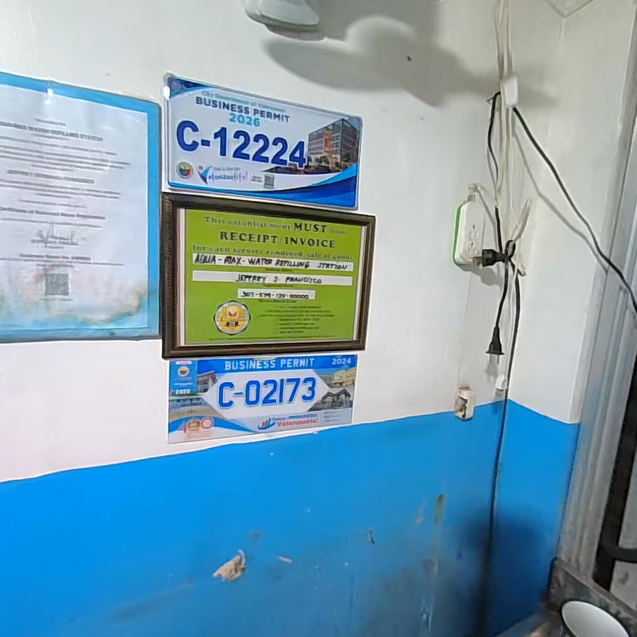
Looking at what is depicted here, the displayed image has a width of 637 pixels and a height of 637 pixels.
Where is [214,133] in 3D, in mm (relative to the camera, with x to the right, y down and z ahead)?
(-140, -249, 512)

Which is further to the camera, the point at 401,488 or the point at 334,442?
the point at 401,488

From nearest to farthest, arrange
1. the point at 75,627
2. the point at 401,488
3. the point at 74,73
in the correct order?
the point at 74,73 → the point at 75,627 → the point at 401,488

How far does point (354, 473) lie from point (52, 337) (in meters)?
0.528

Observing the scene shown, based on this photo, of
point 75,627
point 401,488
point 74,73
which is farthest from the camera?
point 401,488

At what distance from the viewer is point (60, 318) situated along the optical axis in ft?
1.574

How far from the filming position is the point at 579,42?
685 millimetres

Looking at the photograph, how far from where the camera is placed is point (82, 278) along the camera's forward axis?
1.592 ft

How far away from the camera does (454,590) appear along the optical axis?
88.7cm

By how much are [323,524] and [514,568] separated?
1.465 feet

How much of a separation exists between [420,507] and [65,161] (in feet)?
2.761

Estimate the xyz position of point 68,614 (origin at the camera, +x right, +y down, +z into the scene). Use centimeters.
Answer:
(-36.5, 43.3, 55.7)

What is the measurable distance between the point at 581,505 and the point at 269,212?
2.705ft

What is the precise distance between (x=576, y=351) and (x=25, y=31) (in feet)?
3.111

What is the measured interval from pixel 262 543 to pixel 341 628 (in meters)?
0.287

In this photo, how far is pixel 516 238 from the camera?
24.45 inches

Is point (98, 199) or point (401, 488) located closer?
point (98, 199)

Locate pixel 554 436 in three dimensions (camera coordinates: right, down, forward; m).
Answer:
(0.474, 0.236, 0.764)

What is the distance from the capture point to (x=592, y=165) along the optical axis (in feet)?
2.254

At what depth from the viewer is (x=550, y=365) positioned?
77.2 centimetres

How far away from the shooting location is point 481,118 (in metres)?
0.668

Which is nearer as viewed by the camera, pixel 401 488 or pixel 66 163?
pixel 66 163

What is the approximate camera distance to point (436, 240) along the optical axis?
2.237 ft
